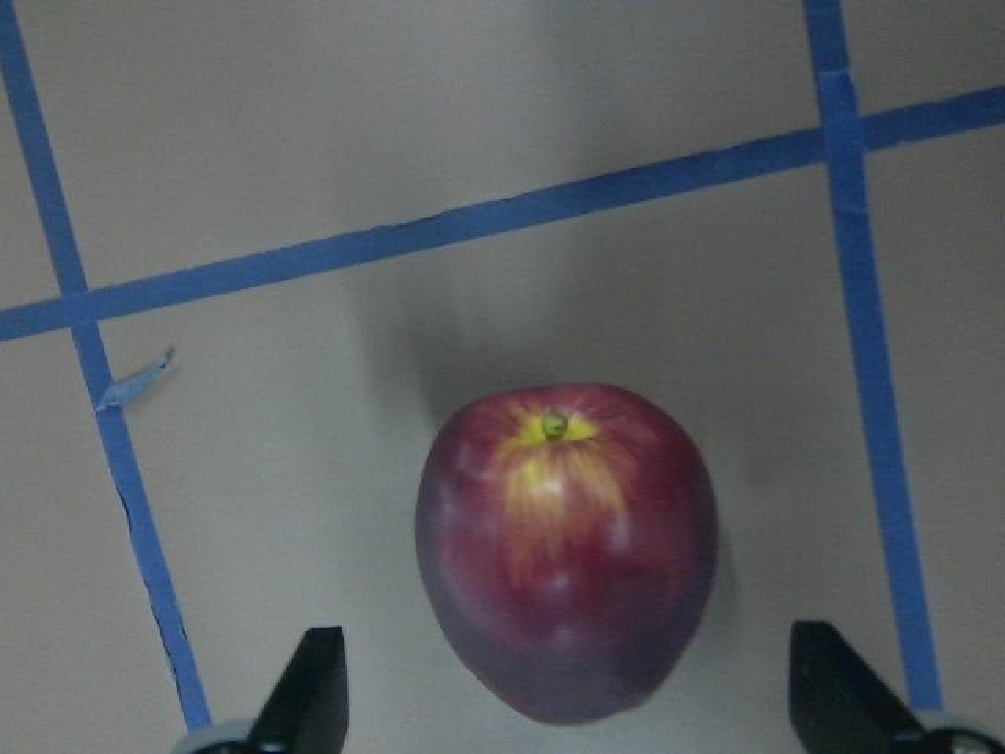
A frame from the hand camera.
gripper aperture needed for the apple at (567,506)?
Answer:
7.8 centimeters.
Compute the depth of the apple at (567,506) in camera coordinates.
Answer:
17.5 centimeters.
